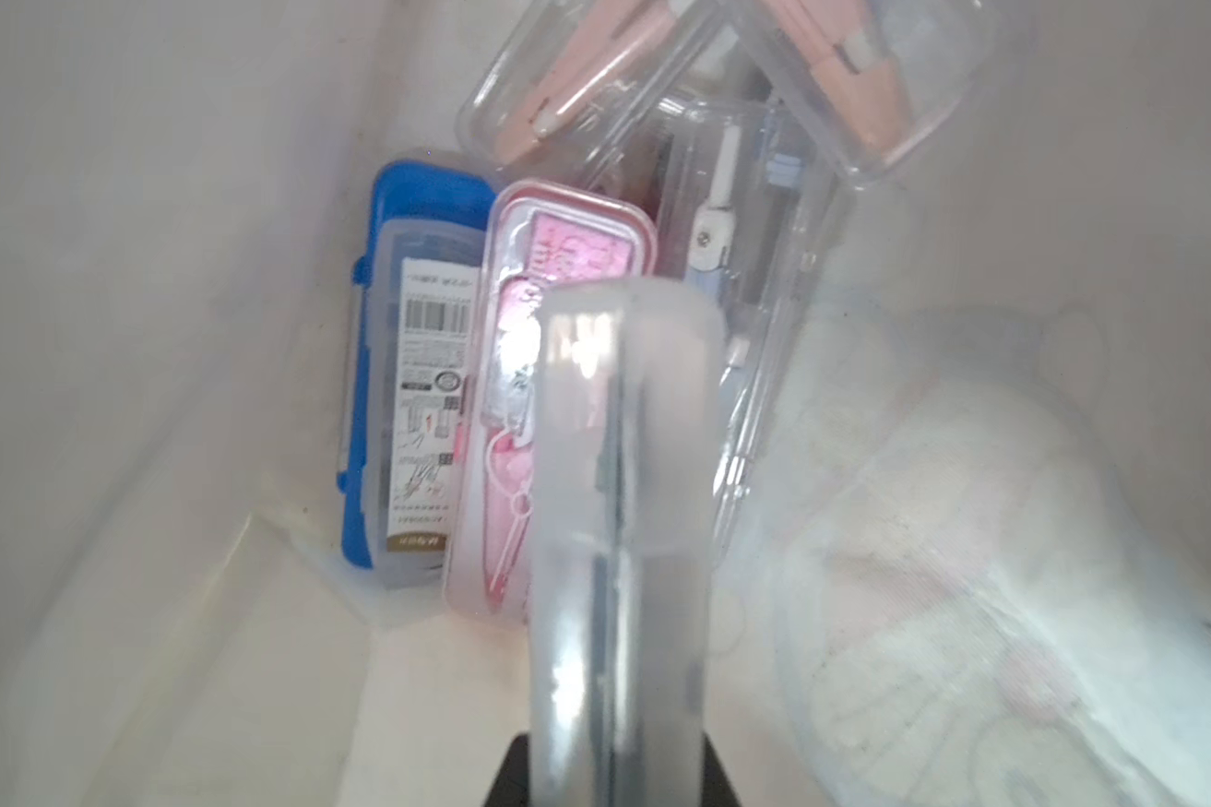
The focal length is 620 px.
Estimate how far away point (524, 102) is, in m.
0.184
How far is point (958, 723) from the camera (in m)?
0.135
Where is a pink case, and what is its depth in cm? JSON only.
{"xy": [563, 235], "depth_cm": 17.1}
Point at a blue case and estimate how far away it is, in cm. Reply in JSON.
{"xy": [416, 189], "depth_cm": 18.6}
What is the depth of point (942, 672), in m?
0.141
